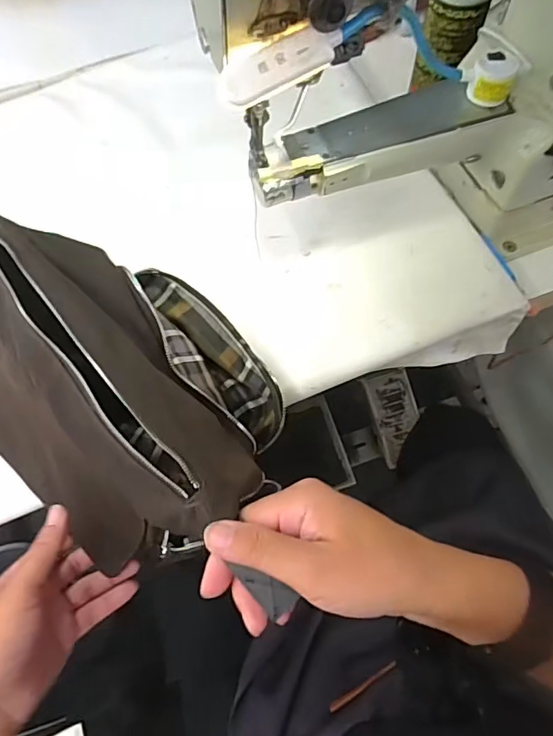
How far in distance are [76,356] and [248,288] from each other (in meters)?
0.235

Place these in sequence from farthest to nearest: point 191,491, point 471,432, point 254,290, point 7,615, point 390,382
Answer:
point 390,382 → point 471,432 → point 254,290 → point 7,615 → point 191,491

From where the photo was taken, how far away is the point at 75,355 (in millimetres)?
349

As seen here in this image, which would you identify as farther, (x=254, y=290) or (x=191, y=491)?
(x=254, y=290)

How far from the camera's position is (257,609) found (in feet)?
0.954

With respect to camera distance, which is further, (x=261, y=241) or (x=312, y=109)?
(x=312, y=109)

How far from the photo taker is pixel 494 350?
0.569 m

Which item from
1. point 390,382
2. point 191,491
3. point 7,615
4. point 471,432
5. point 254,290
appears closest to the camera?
point 191,491

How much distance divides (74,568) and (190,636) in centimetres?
15.8

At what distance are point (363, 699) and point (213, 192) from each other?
0.549 meters

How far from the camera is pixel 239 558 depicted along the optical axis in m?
0.281

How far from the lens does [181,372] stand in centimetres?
41.3

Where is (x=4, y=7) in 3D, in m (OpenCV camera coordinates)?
(-0.477, -0.632, 0.879)

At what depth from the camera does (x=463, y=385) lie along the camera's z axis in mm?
1181

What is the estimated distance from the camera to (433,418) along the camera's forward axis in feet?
2.598

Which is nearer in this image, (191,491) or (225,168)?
(191,491)

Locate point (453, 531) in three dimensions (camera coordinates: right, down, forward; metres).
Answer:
(0.206, 0.192, 0.586)

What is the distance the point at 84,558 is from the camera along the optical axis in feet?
1.427

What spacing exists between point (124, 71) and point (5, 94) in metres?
0.175

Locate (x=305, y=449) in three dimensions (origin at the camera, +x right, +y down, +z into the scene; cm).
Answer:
(6.6, 18.7, 115.7)

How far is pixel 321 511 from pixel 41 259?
29.1 centimetres

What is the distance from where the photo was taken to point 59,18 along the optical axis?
86.8 cm

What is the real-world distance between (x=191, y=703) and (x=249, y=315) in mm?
391
